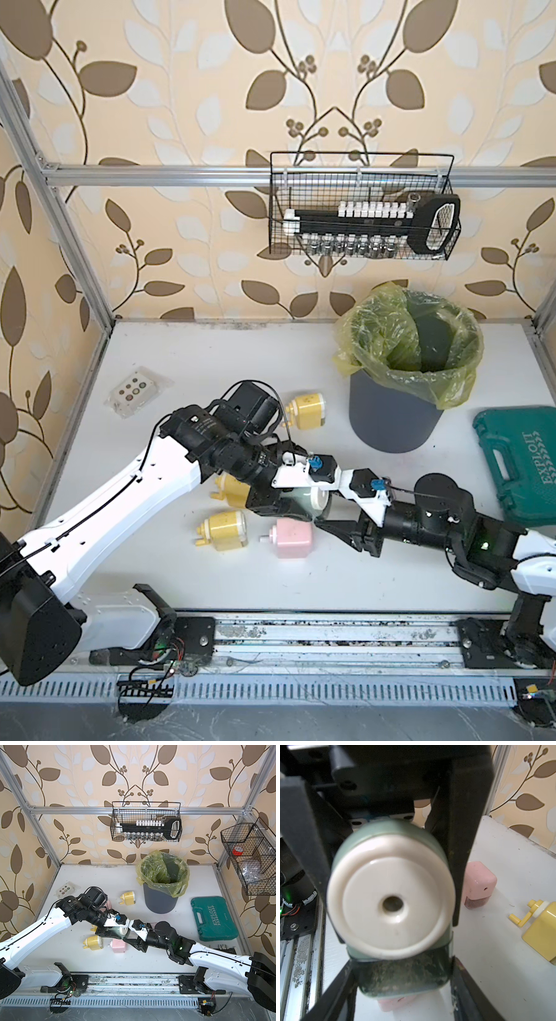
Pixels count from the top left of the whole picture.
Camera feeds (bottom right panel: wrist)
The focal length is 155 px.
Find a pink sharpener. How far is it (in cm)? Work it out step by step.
Pixel: (477, 883)
Edges: (476, 907), (482, 863)
Span in pixels = sqrt((482 - 476)^2 + (907 - 863)^2) = 44 px
Real span ≈ 9.1 cm
Distance = focal length * real span / span in pixels = 155 * 9.1 / 44 = 32.1 cm
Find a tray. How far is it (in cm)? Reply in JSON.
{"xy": [430, 985], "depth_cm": 9.5}
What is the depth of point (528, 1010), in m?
0.222
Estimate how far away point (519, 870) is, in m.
0.445
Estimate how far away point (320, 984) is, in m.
0.254
